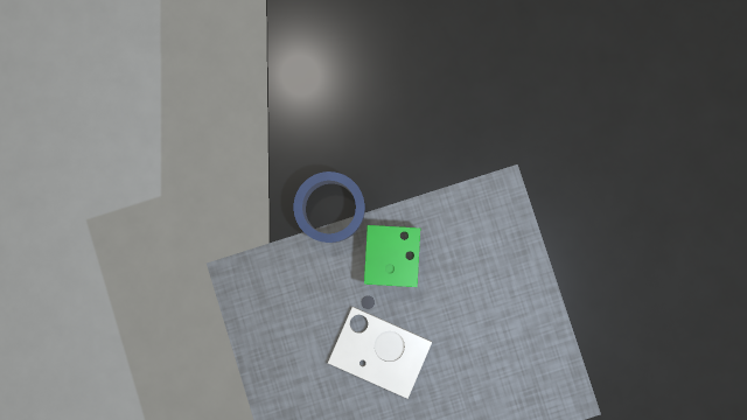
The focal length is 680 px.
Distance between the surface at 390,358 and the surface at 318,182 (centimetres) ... 27.8
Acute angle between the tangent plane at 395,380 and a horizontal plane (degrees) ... 0
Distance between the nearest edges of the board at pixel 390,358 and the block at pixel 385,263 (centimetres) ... 3.9
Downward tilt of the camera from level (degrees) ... 87
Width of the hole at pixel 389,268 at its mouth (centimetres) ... 1.4
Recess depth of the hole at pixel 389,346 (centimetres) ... 0.6
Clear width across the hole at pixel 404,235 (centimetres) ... 1.2
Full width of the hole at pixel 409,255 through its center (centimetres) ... 1.3
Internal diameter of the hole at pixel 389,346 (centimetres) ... 4.4
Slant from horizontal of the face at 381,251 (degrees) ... 0
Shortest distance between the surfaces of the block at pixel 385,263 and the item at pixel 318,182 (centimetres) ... 1.0
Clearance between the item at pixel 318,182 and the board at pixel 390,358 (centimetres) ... 9.7
